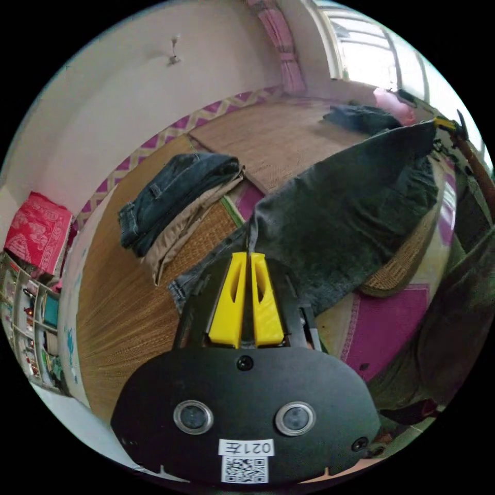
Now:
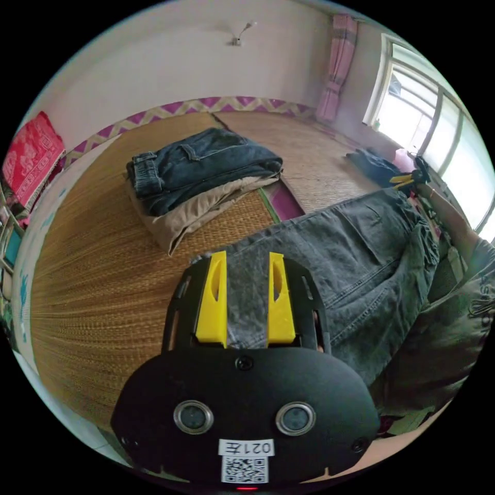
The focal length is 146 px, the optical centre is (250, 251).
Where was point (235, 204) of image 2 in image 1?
[202, 222]
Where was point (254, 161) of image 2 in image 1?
[207, 173]
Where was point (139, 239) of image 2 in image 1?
[140, 276]
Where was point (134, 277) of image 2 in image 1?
[141, 307]
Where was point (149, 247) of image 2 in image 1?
[146, 281]
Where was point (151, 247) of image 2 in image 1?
[147, 281]
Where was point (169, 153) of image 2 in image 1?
[143, 198]
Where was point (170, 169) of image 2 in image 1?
[142, 214]
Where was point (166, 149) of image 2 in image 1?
[141, 195]
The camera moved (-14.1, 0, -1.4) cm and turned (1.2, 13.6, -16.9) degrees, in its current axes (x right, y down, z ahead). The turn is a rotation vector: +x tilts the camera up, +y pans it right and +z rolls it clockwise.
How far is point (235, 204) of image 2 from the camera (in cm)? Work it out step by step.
Match in image 1: (202, 222)
Lens distortion: small
With the camera's turn undone = (202, 222) rotated by (-1.2, -13.6, 16.9) degrees = (172, 203)
Parallax in x = 172 - 235 = -63 px
Pixels from centre = 172 - 250 = -78 px
Depth = (focal length * move right - pixels from centre * move ahead) / parallax = (146 * (-14.1) - (-78) * (-1.4)) / (-63) = (-2058.6 - 109.2) / (-63) = -2167.8 / (-63) = 34.4 cm
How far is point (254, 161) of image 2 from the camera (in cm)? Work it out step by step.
Match in image 1: (207, 173)
Lens distortion: too large to triangulate
Estimated depth: about 34.1 cm
